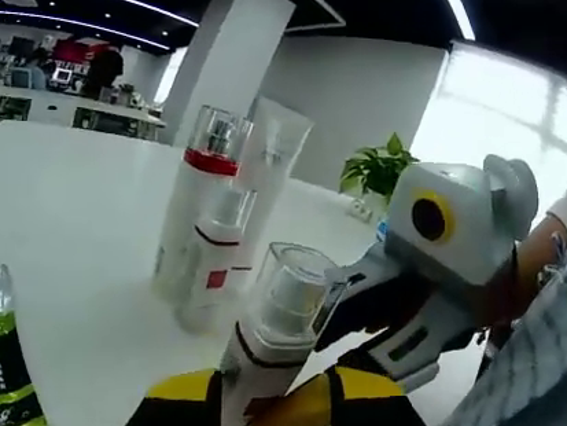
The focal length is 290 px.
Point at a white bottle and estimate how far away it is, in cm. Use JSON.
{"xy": [217, 237], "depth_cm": 19.4}
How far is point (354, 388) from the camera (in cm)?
8.7
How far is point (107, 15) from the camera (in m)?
3.496
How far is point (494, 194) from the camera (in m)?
0.112
